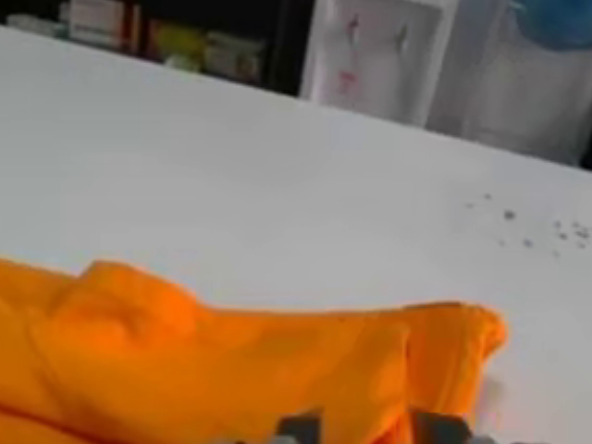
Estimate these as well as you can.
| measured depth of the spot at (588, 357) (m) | 0.363 |
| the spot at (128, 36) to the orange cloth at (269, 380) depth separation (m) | 1.587 |
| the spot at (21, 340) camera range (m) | 0.284 |
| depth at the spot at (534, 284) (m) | 0.425 |
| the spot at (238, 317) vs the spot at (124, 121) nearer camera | spot at (238, 317) |
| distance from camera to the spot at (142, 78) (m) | 0.632 |
